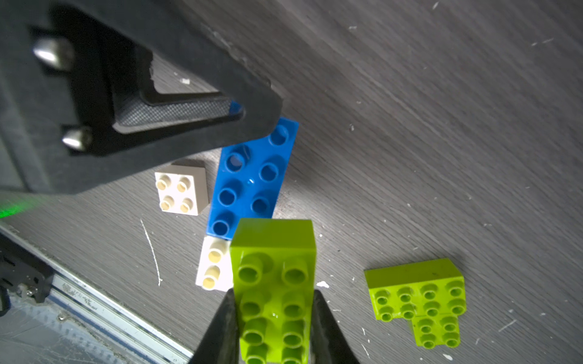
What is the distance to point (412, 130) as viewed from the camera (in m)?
0.131

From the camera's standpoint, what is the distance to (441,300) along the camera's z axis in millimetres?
148

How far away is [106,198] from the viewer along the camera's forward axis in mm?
192

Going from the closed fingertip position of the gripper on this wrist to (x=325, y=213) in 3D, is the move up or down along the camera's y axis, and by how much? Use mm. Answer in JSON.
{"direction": "up", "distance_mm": 28}

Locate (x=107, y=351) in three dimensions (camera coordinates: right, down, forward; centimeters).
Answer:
(-25.0, 22.2, 28.8)

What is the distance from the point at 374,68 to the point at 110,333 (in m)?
0.408

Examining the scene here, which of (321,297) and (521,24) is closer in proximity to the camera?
(321,297)

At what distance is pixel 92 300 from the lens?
0.253 metres

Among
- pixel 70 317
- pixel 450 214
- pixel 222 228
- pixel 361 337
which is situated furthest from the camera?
pixel 70 317

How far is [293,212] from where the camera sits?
16.5 cm

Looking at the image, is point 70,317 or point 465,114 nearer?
point 465,114

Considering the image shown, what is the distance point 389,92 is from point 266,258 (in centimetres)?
11.8

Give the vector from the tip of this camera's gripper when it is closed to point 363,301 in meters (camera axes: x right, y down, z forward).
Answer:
(0.066, 0.048, 0.089)

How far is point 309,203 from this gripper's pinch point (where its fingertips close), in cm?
7.6

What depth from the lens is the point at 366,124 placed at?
13.4cm

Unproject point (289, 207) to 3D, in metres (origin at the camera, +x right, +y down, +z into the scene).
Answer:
(0.004, 0.018, 0.164)

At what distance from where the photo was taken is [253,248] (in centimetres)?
7.0

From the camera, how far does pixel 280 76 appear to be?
0.132 metres

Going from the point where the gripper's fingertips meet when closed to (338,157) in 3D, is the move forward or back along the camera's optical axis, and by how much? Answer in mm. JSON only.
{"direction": "forward", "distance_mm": 49}

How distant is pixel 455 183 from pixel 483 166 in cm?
1.8

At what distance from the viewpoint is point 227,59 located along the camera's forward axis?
6.0 cm

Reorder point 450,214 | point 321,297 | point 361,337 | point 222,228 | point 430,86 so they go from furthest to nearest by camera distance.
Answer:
point 361,337 > point 450,214 > point 430,86 > point 222,228 > point 321,297

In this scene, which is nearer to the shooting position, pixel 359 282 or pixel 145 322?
pixel 359 282

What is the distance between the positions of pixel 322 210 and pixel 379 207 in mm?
42

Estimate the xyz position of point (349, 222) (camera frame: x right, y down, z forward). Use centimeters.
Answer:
(5.1, 2.9, 16.0)

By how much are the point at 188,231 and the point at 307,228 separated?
0.492 feet

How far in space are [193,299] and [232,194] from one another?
185mm
